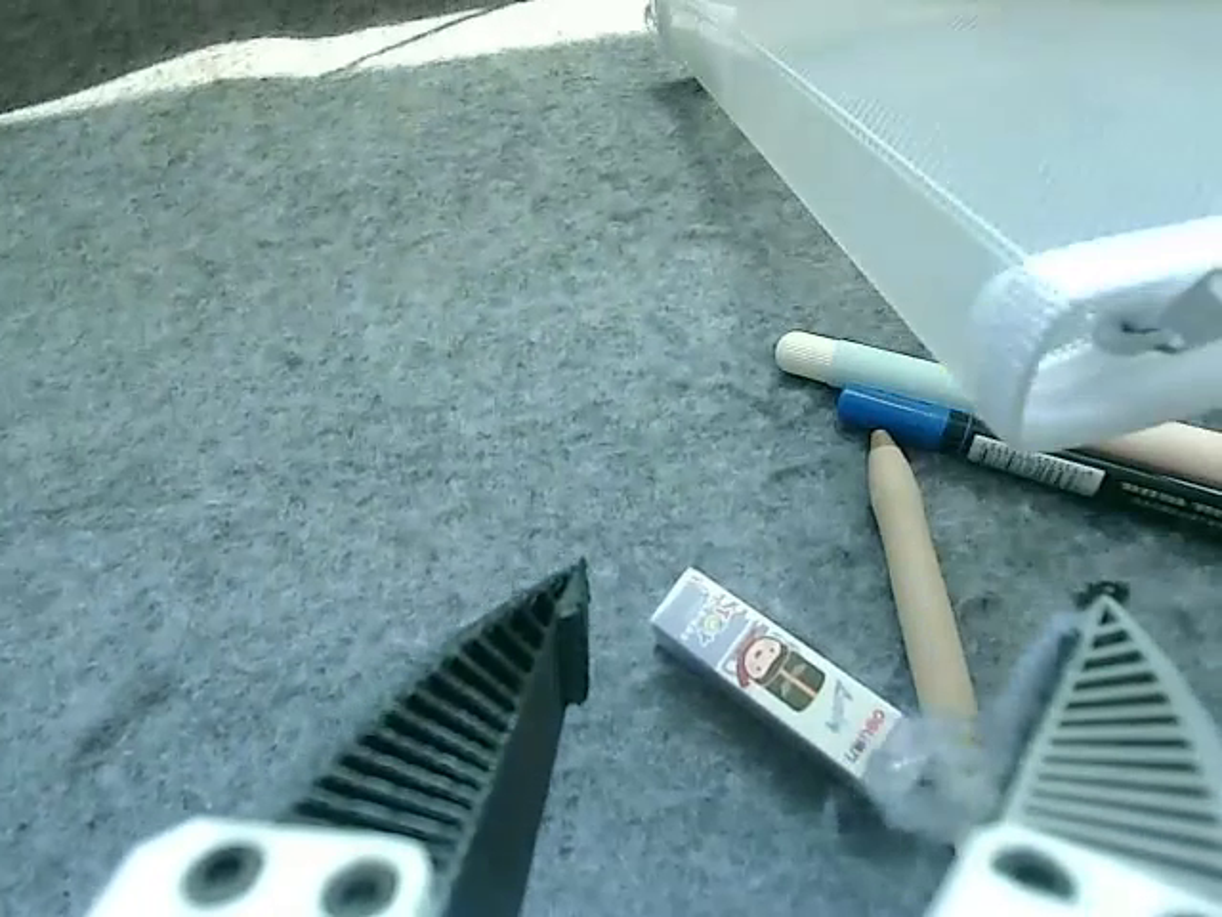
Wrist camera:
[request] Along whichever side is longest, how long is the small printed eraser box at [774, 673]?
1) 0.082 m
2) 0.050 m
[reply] 2
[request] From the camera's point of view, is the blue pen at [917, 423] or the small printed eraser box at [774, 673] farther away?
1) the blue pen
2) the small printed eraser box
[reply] 1
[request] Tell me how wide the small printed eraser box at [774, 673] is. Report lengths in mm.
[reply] 17 mm
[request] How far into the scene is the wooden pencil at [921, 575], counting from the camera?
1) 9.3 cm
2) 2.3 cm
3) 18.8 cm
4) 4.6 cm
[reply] 3
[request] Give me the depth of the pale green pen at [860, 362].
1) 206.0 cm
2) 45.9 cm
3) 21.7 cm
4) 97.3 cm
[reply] 3
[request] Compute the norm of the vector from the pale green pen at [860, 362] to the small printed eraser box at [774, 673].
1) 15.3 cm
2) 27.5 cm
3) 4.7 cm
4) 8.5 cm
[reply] 4
